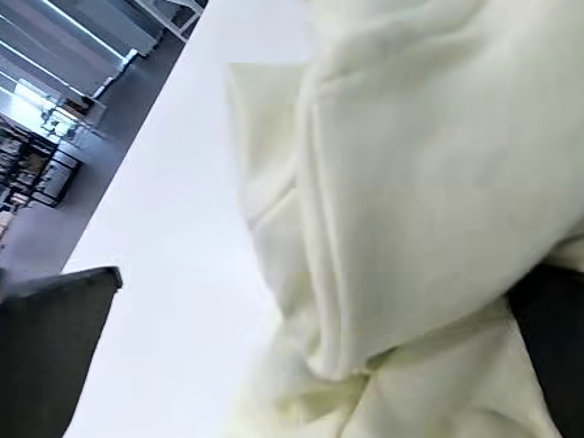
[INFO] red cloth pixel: no red cloth visible
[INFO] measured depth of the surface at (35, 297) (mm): 74
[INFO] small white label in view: no
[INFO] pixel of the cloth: (446, 198)
